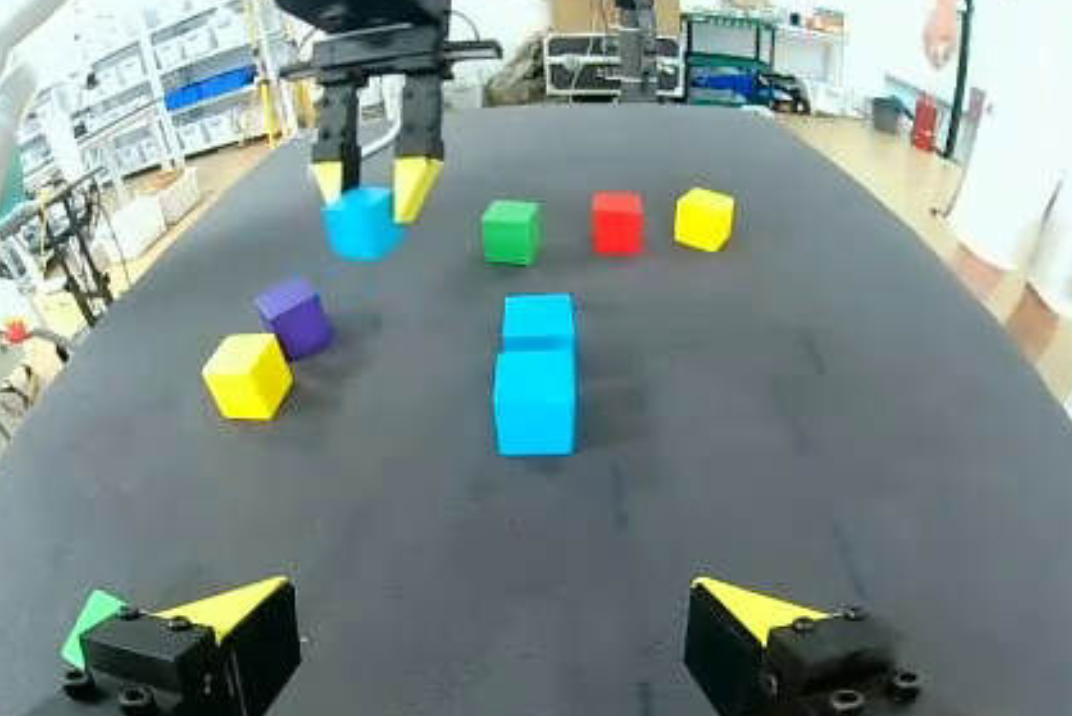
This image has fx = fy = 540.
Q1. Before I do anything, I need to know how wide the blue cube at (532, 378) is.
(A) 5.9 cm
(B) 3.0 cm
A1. B

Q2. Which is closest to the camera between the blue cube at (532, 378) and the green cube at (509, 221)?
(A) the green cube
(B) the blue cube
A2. B

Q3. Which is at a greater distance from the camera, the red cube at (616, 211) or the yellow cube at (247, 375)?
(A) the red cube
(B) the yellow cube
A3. A

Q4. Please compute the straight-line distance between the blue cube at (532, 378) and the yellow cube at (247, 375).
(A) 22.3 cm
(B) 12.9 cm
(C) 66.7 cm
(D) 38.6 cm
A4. B

